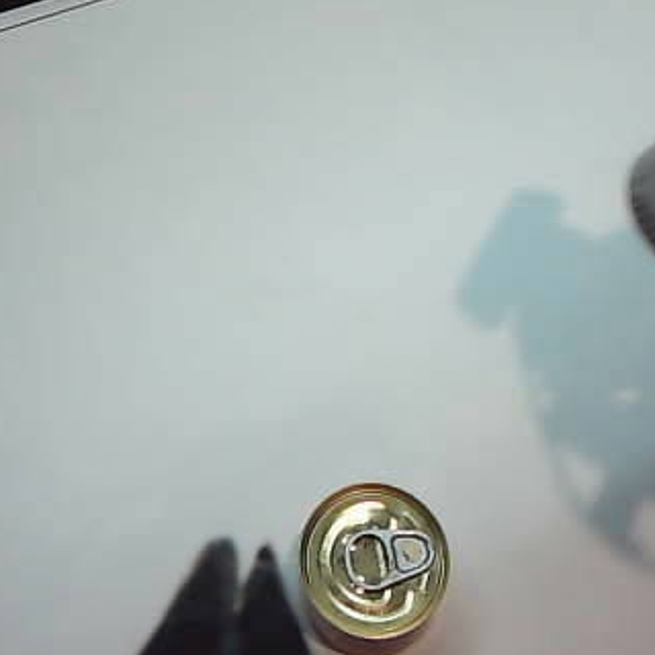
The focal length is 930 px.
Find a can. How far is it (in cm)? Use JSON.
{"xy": [375, 568], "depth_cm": 30.5}
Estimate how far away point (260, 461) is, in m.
0.397
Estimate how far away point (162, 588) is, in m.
0.365
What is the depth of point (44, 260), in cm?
45.6
